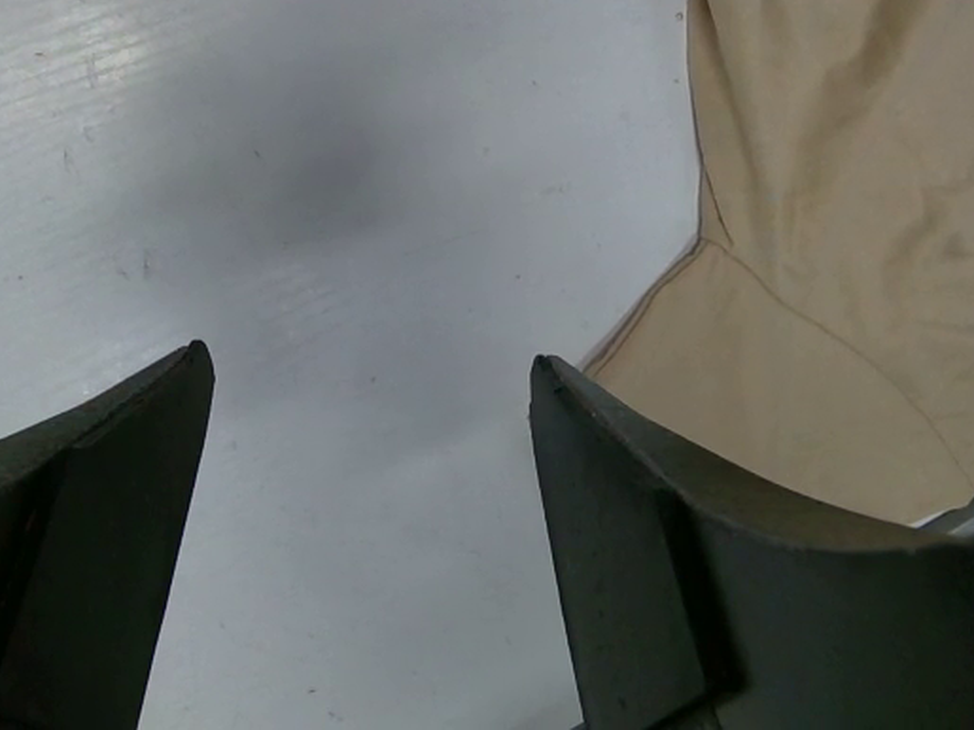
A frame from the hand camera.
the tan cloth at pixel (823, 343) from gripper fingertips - 0.257m.
